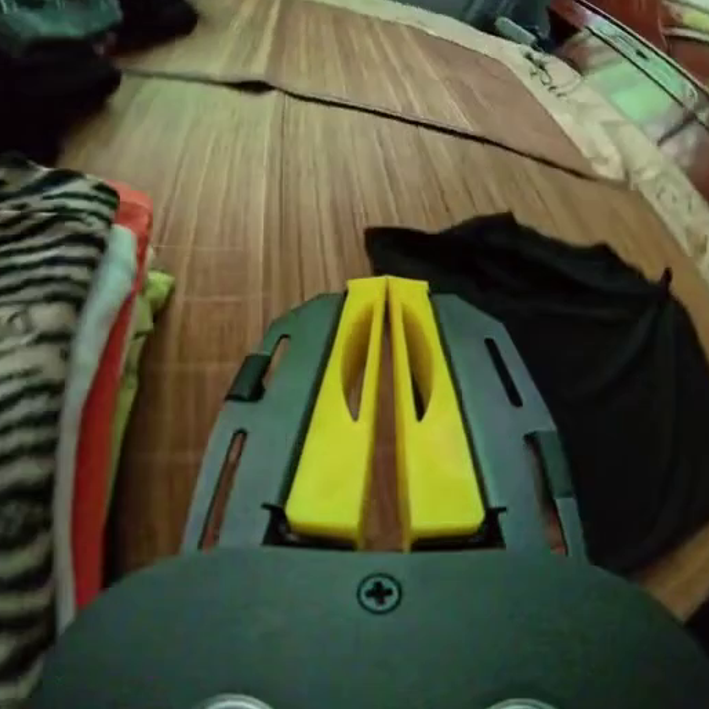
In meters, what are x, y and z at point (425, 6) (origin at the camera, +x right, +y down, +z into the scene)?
(0.387, -1.971, 1.620)

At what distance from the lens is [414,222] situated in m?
0.478

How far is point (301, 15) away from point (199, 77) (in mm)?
503

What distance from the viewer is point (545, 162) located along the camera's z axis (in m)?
0.711

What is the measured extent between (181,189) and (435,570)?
44.8cm

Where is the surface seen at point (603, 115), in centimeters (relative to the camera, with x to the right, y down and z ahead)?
(85.8, -79.3, 99.2)

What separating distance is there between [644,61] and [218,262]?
1676mm

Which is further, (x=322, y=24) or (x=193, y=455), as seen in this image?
(x=322, y=24)

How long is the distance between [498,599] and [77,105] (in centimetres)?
58.8

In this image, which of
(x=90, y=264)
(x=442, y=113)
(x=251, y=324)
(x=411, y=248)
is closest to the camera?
(x=90, y=264)

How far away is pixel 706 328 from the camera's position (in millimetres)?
607

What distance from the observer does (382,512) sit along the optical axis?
29.7cm

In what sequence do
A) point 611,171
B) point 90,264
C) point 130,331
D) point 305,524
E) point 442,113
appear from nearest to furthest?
point 305,524, point 90,264, point 130,331, point 442,113, point 611,171

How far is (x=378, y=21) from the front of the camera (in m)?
0.894

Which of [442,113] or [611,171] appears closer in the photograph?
[442,113]

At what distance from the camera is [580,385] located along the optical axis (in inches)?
16.33

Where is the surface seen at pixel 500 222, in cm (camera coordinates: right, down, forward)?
(21.1, -18.7, 51.5)

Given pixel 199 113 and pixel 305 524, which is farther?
pixel 199 113

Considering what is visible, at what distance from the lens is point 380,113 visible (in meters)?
0.585

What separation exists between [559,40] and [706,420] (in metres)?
1.839

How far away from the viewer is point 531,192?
0.617 meters

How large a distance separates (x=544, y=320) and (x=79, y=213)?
1.591 ft

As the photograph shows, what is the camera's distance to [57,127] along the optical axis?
0.344 metres
